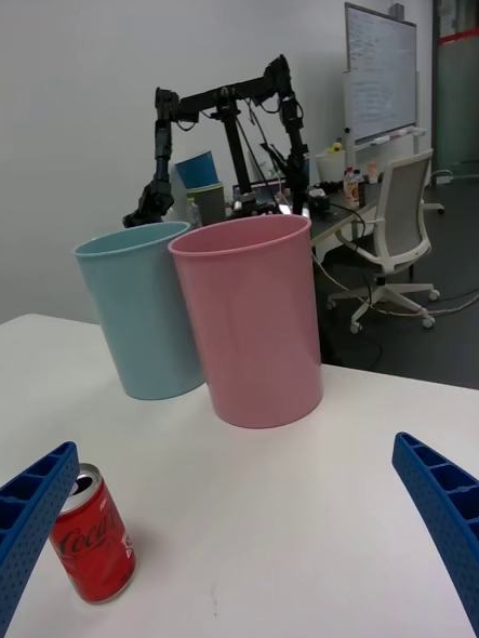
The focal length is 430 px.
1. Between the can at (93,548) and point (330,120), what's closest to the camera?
The can at (93,548) is closer.
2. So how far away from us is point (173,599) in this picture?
1.1 ft from the camera.
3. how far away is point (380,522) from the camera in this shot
About 1.2 ft.
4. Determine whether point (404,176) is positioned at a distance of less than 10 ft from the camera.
yes
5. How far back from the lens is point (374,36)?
It's roughly 11.1 ft from the lens.
